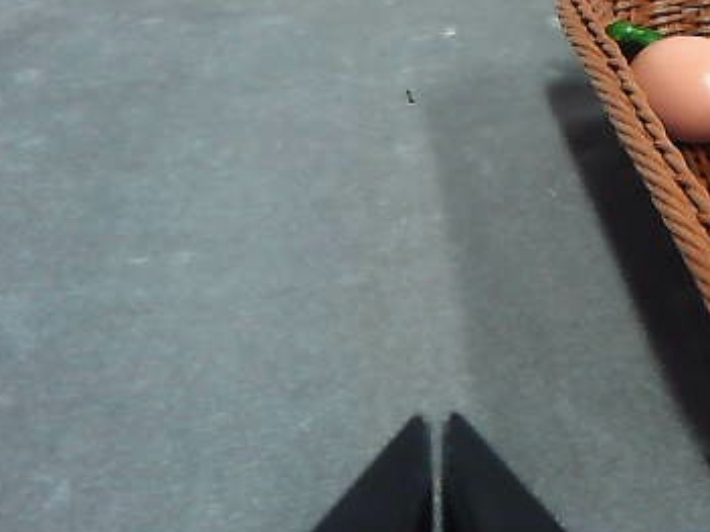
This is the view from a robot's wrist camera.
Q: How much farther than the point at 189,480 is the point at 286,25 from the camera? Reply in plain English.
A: About 0.283 meters further away.
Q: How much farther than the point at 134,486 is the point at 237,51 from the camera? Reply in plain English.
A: About 0.256 meters further away.
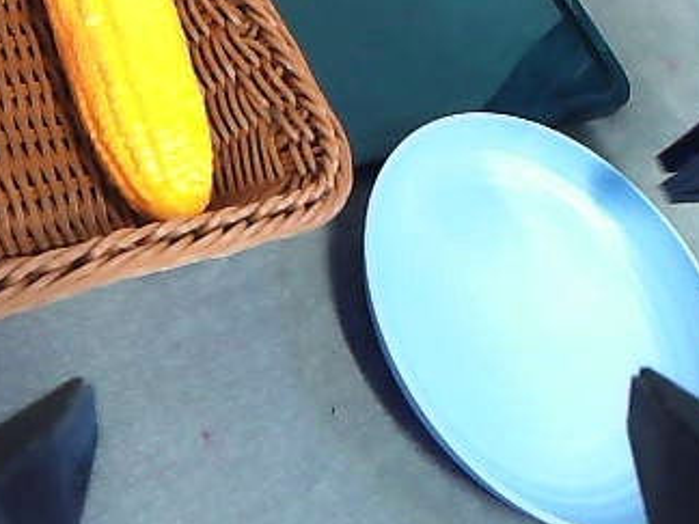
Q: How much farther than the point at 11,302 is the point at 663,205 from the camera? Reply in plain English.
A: About 0.269 meters further away.
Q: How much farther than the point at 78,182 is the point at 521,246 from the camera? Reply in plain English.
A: About 0.114 meters further away.
